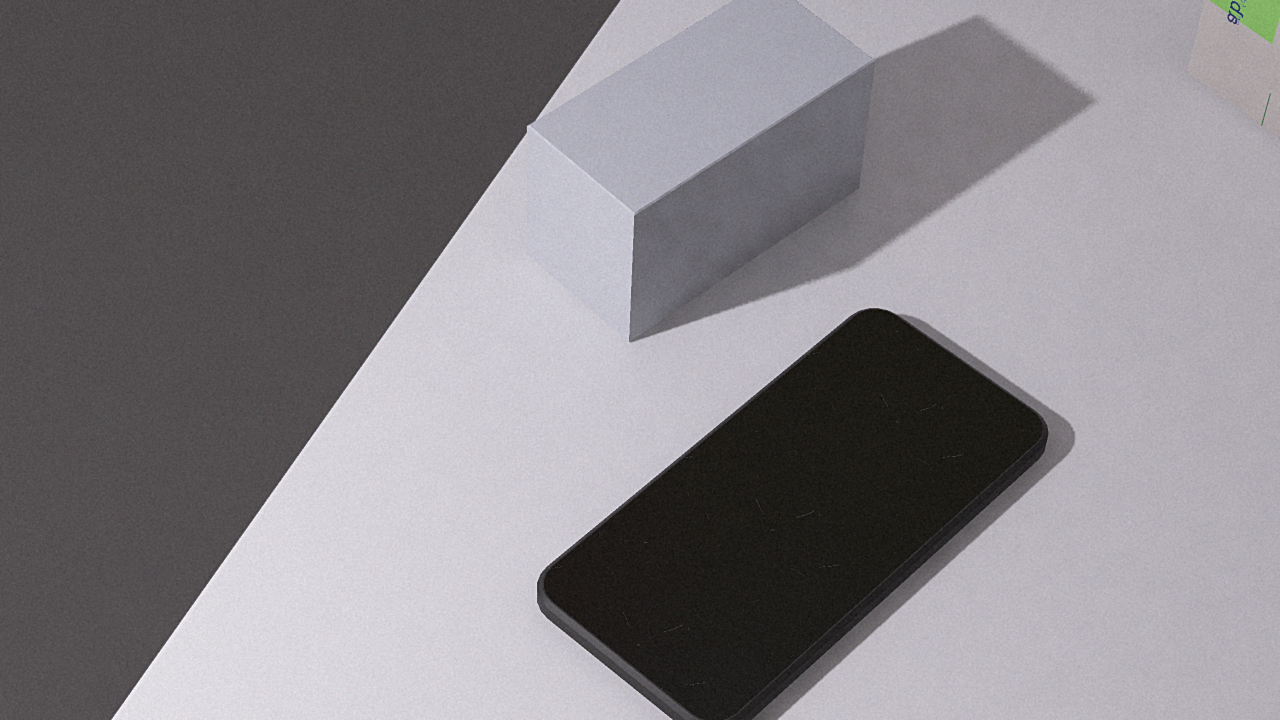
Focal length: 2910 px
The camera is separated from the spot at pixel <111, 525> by 70 in.
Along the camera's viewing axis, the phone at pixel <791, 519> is 33 in out.
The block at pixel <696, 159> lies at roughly 34 in from the camera.
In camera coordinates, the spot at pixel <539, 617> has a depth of 33 in.
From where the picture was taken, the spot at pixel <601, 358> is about 35 in away.
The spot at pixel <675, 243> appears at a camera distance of 35 in.
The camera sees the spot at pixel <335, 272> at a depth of 75 in.
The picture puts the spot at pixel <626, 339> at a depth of 35 in.
